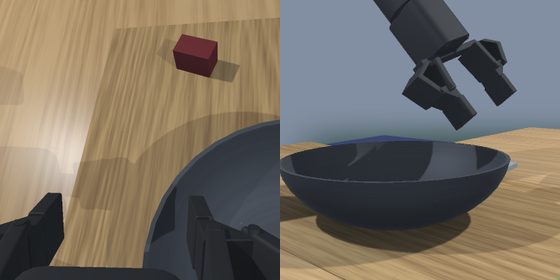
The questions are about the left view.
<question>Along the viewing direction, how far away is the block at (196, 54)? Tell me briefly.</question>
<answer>Roughly 24.3 centimeters from the viewpoint.</answer>
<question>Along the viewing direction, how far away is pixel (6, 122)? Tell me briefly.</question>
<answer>Roughly 30.9 centimeters from the viewpoint.</answer>
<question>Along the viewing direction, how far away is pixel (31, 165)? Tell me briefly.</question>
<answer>Roughly 27.6 centimeters from the viewpoint.</answer>
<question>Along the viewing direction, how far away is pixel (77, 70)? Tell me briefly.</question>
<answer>Roughly 31.2 centimeters from the viewpoint.</answer>
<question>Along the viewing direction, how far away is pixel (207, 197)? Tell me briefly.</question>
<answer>Roughly 19.6 centimeters from the viewpoint.</answer>
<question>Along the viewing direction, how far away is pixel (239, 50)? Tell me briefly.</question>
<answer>Roughly 26.5 centimeters from the viewpoint.</answer>
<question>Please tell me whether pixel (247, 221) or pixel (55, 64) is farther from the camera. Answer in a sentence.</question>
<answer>The more distant is pixel (55, 64).</answer>
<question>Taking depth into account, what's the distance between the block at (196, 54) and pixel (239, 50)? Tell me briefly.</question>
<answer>About 5.5 centimeters apart.</answer>
